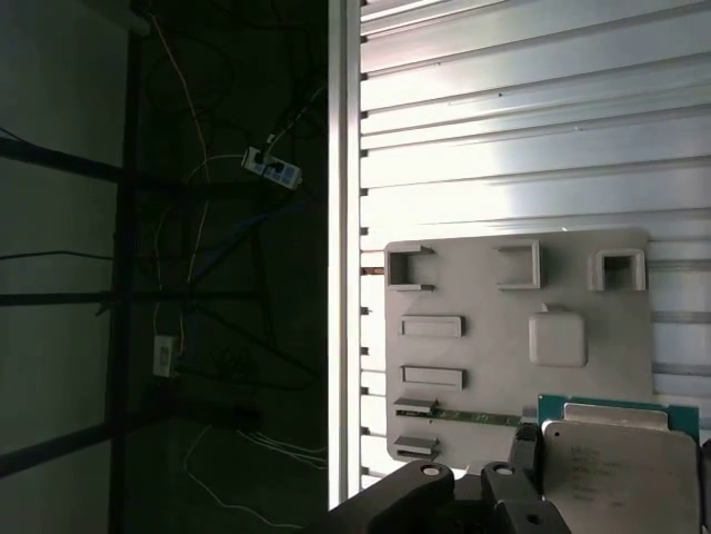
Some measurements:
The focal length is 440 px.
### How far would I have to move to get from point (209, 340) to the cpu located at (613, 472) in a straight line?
1.41 metres

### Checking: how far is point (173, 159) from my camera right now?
1.52 metres

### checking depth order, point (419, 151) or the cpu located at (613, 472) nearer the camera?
the cpu located at (613, 472)

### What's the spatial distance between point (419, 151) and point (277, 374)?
1.06 metres

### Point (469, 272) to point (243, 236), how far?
1.13 metres

